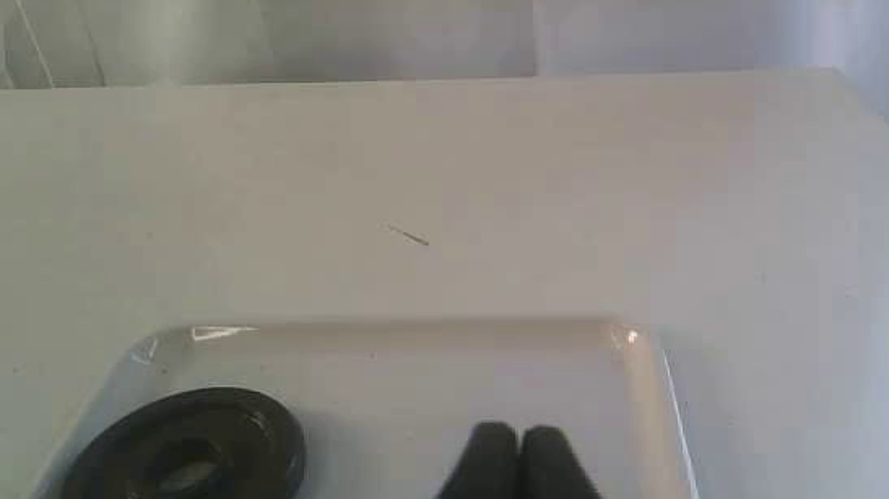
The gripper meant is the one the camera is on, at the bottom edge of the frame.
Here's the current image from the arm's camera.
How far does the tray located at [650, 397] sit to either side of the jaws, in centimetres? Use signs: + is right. 6.1
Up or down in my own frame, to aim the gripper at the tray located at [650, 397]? down
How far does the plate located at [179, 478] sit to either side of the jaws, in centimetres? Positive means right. -13.4
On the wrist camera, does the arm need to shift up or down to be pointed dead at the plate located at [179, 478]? down
